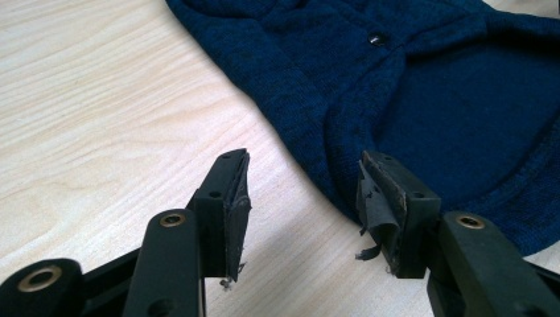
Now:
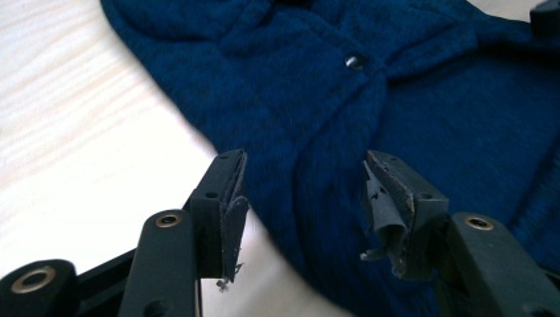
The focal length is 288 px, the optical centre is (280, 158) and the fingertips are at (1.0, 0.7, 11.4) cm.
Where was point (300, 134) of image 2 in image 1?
[330, 91]
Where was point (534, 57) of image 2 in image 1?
[539, 44]
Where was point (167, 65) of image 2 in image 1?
[216, 35]
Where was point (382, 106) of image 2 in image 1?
[401, 72]
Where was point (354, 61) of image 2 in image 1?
[377, 40]
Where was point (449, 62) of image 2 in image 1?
[462, 46]
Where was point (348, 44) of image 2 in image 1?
[371, 25]
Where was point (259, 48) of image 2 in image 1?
[294, 25]
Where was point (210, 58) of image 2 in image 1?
[253, 31]
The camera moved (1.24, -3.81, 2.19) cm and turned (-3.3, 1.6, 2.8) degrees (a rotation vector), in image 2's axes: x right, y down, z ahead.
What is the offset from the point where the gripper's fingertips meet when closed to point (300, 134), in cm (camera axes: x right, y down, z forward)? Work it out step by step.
In image 1: (330, 91)
Lens distortion: small
Corrected for the turn = (330, 91) rotated by (3.3, -1.6, -2.8) degrees = (319, 71)
Shift in y = 71 - 134 = -63 px
Pixels from centre = 71 - 158 = -87 px
Depth = (focal length * move down - pixels from centre * move ahead) / shift = (288 * (-3.81) - (-87) * 2.19) / (-63) = (-1097.28 - (-190.53)) / (-63) = -906.75 / (-63) = 14.4 cm
Right of the camera = (x - centre x) * depth / focal length = (300 - 280) * 14.4 / 288 = 1.0 cm
Down from the camera = (y - centre y) * depth / focal length = (134 - 158) * 14.4 / 288 = -1.2 cm
From the fingertips = (right, down, depth) - fingertips = (1.0, -1.2, 14.4) - (1.0, 0.7, 11.4) = (0.0, -1.9, 3.0) cm
Would closing now pinch that exact spot? no
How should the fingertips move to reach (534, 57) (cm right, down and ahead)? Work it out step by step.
In image 1: (539, 44)
Lens distortion: small
Corrected for the turn = (539, 44) rotated by (3.3, -1.6, -2.8) degrees = (525, 15)
Shift in y = 15 - 57 = -42 px
Pixels from centre = 15 - 158 = -143 px
Depth = (focal length * move down - pixels from centre * move ahead) / shift = (288 * (-3.81) - (-143) * 2.19) / (-42) = (-1097.28 - (-313.17)) / (-42) = -784.11 / (-42) = 18.7 cm
Right of the camera: about 16.7 cm
Down from the camera: about -6.7 cm
From the fingertips = (right, down, depth) - fingertips = (16.7, -6.7, 18.7) - (1.0, 0.7, 11.4) = (15.7, -7.4, 7.3) cm
Would closing now pinch that exact spot? no
